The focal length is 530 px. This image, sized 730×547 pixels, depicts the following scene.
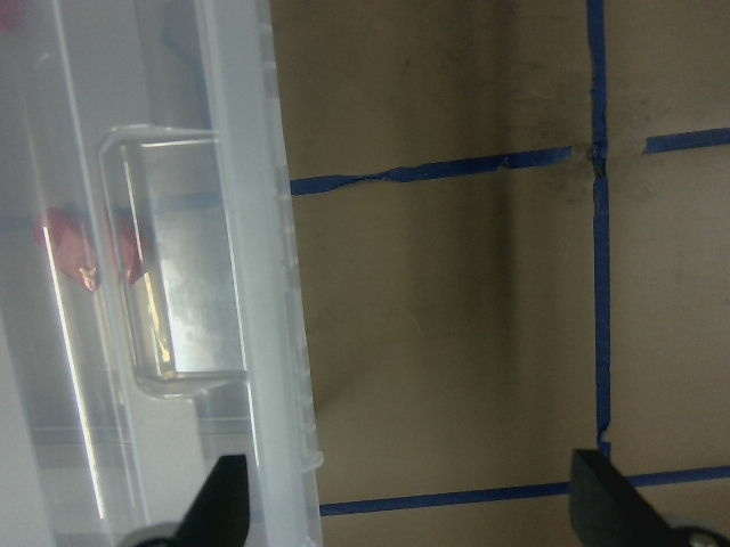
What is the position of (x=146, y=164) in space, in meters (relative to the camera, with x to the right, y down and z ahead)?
(-0.136, -0.064, 0.319)

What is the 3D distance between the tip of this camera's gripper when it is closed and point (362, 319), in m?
0.204

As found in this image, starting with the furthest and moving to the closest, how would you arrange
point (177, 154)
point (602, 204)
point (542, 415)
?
point (542, 415), point (602, 204), point (177, 154)

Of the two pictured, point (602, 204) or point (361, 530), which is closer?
point (602, 204)

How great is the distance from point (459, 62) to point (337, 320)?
184mm

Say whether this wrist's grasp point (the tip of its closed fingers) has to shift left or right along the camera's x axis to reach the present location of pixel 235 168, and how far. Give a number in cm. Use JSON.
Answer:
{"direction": "left", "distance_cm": 5.5}

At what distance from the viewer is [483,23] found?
317mm

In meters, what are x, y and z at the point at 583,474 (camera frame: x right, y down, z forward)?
(0.055, 0.053, 0.137)

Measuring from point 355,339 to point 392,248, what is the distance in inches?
2.70

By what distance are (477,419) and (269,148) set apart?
27.3 centimetres

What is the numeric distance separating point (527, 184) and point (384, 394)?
0.174 m

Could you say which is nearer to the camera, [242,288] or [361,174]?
[242,288]

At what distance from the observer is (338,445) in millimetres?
384

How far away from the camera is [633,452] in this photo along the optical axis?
1.247 feet

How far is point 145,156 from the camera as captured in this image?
31.8 centimetres

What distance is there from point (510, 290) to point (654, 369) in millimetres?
118

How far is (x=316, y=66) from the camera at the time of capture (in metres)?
0.325

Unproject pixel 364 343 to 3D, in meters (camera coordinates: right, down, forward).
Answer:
(-0.005, 0.051, 0.365)

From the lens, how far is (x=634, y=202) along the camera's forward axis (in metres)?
0.339

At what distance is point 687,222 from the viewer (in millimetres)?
341

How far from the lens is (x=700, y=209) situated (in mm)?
339

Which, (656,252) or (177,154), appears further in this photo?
(656,252)

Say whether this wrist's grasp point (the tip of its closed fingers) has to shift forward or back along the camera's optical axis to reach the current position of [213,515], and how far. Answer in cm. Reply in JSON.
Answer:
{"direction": "back", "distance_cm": 4.5}

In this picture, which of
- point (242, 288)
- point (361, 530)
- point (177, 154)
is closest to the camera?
point (242, 288)

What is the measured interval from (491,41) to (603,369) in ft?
0.758

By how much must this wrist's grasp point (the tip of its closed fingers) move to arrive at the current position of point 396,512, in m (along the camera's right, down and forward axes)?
(0.008, 0.122, 0.236)

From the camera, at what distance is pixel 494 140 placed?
0.332 meters
